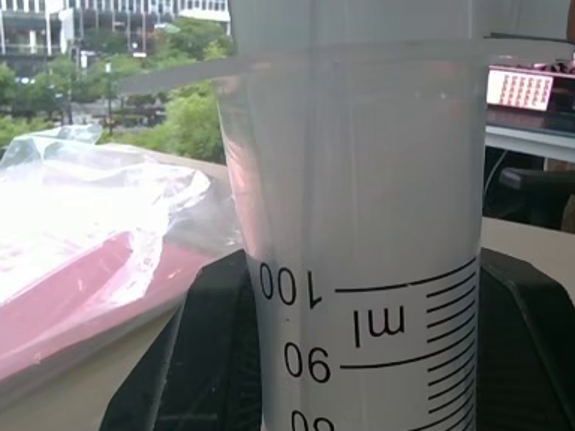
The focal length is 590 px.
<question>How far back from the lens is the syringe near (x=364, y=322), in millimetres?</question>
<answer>72 mm</answer>
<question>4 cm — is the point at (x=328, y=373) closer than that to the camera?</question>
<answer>no</answer>
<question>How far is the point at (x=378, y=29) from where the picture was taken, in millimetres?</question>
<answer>68 mm</answer>
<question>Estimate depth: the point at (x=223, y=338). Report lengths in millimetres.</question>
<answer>69 mm</answer>
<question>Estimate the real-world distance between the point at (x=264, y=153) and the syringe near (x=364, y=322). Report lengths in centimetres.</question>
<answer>2.4 cm</answer>
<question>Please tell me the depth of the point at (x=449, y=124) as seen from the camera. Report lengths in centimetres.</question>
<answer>7.1 cm</answer>
